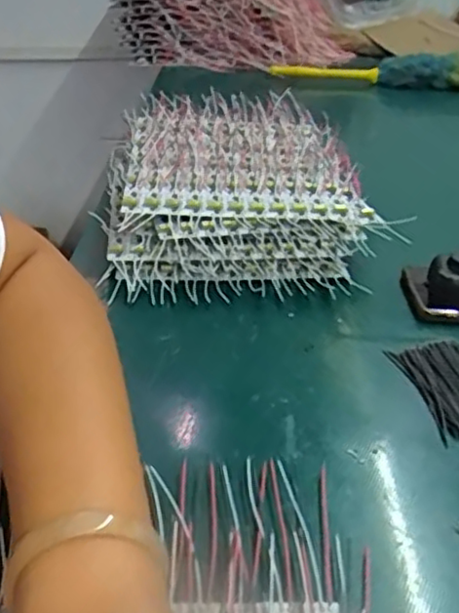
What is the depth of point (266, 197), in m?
0.62
